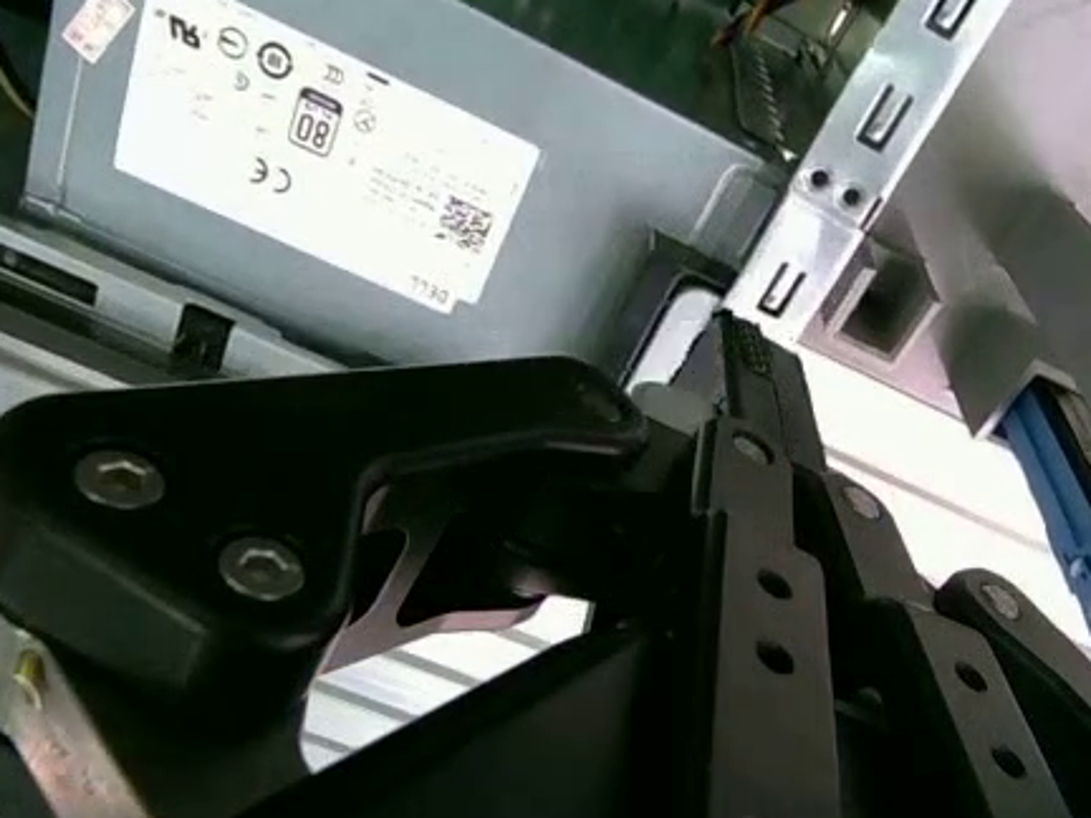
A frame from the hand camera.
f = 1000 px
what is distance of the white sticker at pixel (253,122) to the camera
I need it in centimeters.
~19.6 cm

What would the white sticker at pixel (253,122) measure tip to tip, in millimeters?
~77 mm

